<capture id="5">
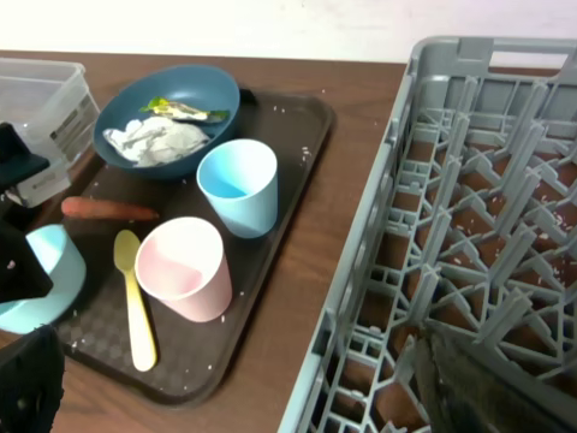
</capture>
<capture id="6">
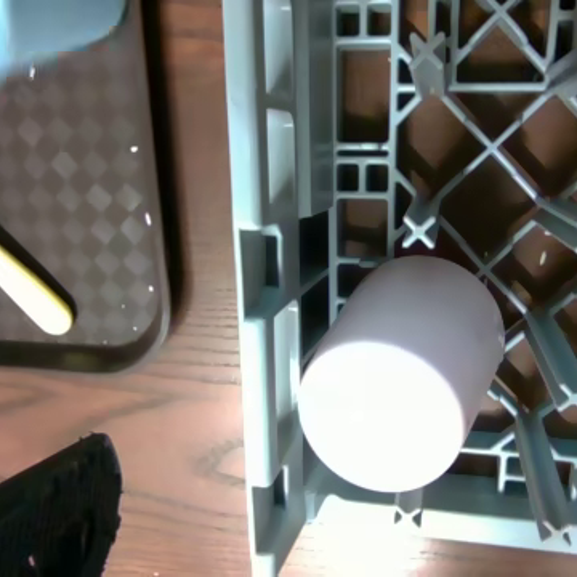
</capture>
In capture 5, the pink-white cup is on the left.
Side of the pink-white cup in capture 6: right.
